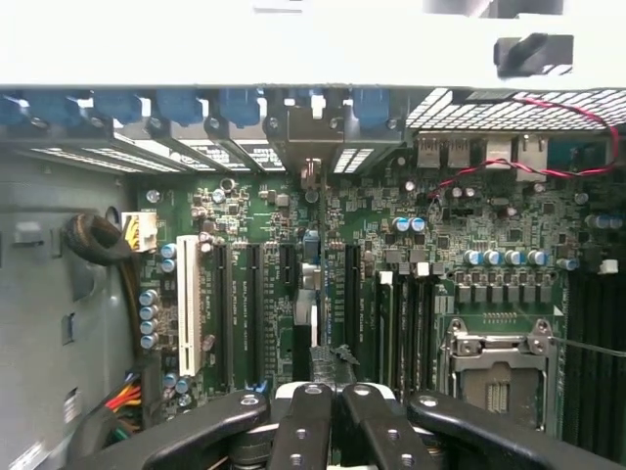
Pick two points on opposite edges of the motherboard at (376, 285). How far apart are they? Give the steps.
Physical size ≈ 27.4 cm
Edge pixels: (142, 274), (569, 295)
Apparent size = √((569 − 142)² + (295 − 274)²) = 428 px
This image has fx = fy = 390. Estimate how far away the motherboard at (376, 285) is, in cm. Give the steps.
Distance from the camera = focal length × physical size ÷ apparent size = 390 × 27.4 ÷ 428 = 25.0 cm
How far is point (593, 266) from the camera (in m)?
0.237
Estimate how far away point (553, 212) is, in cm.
24.2
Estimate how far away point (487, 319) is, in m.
0.246
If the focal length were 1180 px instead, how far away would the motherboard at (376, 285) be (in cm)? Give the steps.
Distance from the camera = focal length × physical size ÷ apparent size = 1180 × 27.4 ÷ 428 = 75.5 cm
